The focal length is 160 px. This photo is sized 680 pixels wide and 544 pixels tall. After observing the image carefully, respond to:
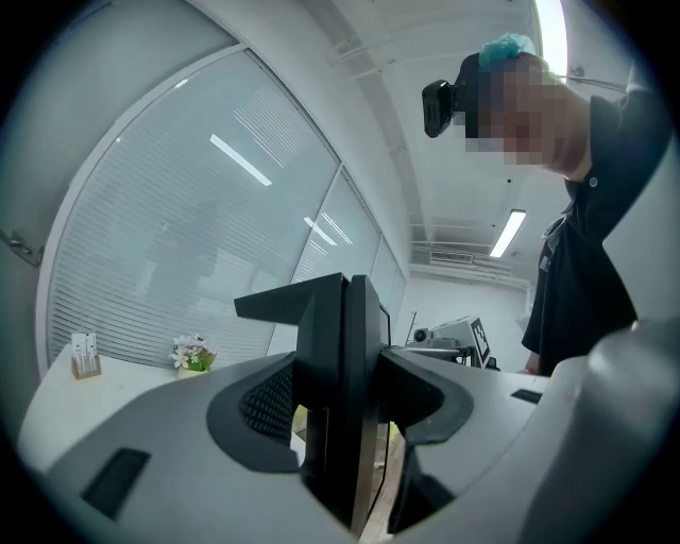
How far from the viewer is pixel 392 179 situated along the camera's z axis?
2.125 metres

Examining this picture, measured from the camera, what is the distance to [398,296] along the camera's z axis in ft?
10.318

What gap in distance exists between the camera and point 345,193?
4.267ft

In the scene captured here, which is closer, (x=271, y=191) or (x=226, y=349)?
(x=226, y=349)

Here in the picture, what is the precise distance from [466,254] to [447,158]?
1.913 meters

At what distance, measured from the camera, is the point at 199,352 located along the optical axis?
463 millimetres

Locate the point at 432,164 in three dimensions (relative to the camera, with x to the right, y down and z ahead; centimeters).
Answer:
(126.5, -149.1, 177.9)

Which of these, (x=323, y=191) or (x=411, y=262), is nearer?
(x=323, y=191)

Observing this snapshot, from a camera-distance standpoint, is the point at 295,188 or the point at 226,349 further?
the point at 295,188

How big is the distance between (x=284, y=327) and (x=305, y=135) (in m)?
1.262

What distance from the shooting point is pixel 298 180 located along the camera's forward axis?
2.932 feet

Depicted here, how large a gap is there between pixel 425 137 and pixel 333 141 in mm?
1338

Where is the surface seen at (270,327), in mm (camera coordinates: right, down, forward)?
(-410, 323, 865)

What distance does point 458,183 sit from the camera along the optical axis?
6.133ft

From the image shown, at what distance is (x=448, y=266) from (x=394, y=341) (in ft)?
6.542

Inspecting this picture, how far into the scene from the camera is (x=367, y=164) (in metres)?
1.495

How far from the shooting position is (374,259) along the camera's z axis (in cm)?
192.3
